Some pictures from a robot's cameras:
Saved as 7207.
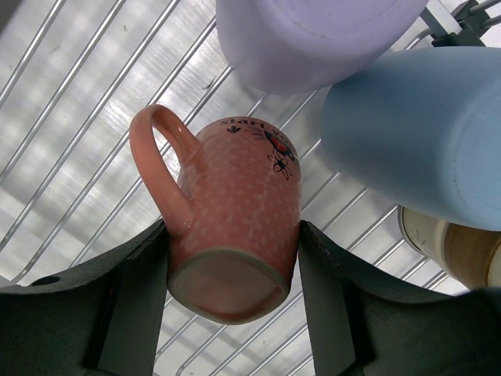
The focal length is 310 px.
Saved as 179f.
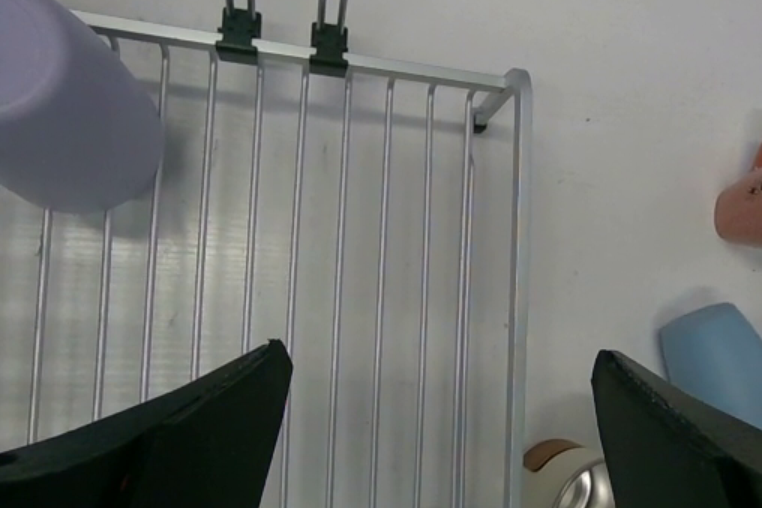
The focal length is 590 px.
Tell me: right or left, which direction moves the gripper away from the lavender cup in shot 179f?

right

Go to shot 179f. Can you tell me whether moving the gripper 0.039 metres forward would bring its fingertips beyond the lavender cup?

nope

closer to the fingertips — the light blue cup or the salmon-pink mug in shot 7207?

salmon-pink mug

